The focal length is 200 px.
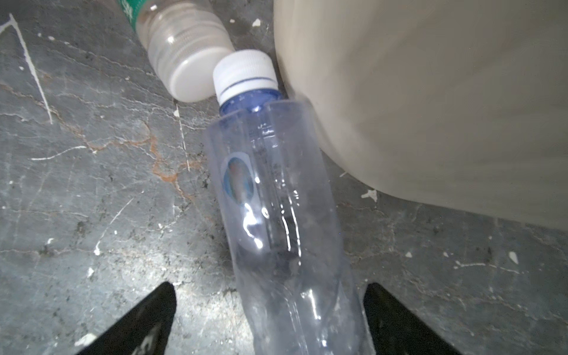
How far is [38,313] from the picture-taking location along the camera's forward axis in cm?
12.1

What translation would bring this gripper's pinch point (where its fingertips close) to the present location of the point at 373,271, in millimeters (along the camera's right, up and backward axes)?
(70, -9, -39)

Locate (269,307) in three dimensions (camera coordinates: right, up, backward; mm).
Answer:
(-1, -51, -83)

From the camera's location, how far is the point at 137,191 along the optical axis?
0.414 ft

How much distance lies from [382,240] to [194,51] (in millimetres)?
150

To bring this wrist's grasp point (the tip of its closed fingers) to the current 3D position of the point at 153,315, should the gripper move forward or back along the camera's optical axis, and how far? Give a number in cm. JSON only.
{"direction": "back", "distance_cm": 1.9}

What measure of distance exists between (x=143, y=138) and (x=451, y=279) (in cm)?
22.5

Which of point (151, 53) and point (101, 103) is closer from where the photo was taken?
point (151, 53)

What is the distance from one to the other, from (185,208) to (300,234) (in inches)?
3.25

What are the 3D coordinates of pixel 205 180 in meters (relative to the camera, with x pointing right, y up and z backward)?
(-0.043, -0.002, -0.129)

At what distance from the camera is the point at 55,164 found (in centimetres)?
12.4

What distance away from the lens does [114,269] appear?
124 mm

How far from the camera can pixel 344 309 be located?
8.4 centimetres

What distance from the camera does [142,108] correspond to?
128 millimetres

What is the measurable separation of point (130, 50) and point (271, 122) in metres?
0.12

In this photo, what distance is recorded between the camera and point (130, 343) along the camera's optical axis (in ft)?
0.21

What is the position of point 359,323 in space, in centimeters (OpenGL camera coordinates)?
(3.9, -6.1, -8.8)

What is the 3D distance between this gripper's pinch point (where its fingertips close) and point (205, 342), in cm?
7.0

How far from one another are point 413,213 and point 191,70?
158 millimetres

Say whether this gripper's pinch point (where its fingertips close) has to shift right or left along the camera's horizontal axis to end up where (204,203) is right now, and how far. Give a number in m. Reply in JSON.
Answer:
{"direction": "left", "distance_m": 0.042}

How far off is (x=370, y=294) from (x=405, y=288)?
70mm

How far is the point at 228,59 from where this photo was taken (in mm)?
90

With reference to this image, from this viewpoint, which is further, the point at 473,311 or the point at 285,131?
the point at 473,311

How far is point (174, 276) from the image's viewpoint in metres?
0.13
